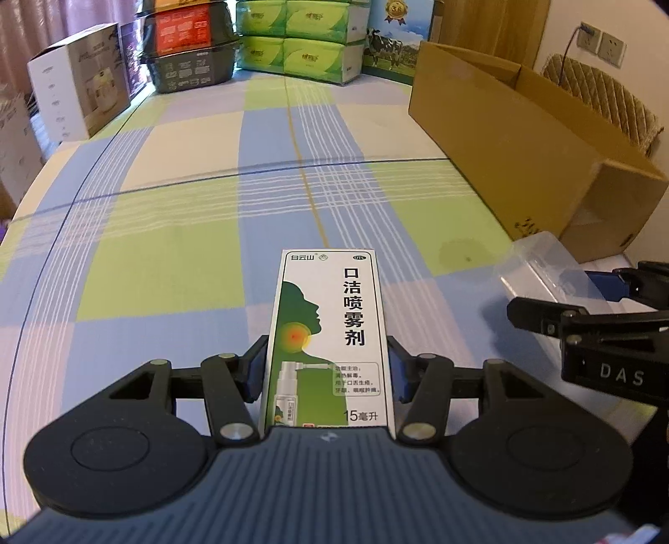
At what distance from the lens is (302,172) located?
0.322 meters

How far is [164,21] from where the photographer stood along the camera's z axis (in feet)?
1.203

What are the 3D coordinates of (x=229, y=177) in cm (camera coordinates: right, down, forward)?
(-10.6, -9.5, 31.2)

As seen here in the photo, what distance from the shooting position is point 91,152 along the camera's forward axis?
0.348m

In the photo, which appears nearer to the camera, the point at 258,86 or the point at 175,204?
the point at 175,204

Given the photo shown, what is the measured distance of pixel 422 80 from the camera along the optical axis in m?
0.381

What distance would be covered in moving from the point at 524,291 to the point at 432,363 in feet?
0.328

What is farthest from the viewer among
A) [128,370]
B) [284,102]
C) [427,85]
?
[284,102]

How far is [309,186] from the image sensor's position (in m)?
0.307

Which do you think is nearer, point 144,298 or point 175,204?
point 144,298

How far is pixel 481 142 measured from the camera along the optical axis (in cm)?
29.0

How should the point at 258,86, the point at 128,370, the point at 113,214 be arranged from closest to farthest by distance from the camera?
1. the point at 128,370
2. the point at 113,214
3. the point at 258,86

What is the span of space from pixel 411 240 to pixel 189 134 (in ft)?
1.072

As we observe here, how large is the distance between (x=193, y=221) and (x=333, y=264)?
0.163 meters

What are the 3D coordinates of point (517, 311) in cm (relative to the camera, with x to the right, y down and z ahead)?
(10.4, 2.5, 14.8)

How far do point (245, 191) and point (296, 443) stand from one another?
27.6cm

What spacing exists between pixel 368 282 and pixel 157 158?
1.066 feet

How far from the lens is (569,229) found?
0.202 metres

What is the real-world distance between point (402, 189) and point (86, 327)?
32.0 centimetres

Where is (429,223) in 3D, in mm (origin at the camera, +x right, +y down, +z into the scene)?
(94, -41, 282)

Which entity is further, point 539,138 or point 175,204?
point 175,204

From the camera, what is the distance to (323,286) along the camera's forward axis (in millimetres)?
158

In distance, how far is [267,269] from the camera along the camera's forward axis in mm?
236
